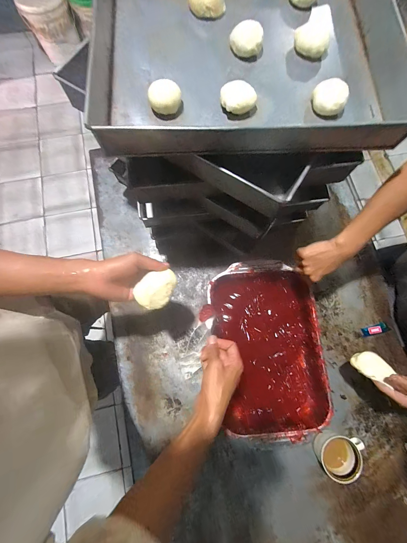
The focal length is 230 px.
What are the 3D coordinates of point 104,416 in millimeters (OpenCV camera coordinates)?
(-543, 795, 1260)

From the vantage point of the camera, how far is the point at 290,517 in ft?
1.752

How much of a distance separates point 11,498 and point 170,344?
43.6cm

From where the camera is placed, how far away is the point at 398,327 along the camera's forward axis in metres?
0.570

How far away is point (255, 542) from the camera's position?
53.4 cm

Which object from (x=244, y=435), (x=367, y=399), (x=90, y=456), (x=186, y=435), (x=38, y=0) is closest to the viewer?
(x=186, y=435)

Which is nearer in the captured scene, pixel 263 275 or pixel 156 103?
pixel 156 103

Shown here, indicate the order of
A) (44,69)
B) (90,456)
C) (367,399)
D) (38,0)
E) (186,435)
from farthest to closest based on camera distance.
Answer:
(44,69) > (38,0) > (90,456) > (367,399) > (186,435)

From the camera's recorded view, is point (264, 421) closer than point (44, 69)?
Yes

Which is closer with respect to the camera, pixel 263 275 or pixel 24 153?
pixel 263 275

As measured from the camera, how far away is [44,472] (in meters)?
0.244

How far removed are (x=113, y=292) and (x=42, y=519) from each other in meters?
0.266

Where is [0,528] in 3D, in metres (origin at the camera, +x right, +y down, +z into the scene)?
(-0.163, 0.207, 0.186)

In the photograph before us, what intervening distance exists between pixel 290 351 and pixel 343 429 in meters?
0.258

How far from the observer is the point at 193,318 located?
64.6cm

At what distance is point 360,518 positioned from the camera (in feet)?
1.833

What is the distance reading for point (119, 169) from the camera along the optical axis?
2.050 feet

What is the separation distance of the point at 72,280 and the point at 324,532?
30.66 inches

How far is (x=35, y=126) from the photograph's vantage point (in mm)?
1656

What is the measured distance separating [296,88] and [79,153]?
1712mm

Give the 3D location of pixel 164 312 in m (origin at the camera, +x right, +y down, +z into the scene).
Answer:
(-0.111, 0.116, 0.652)

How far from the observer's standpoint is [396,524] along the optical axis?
1.800 ft

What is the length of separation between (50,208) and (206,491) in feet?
5.550
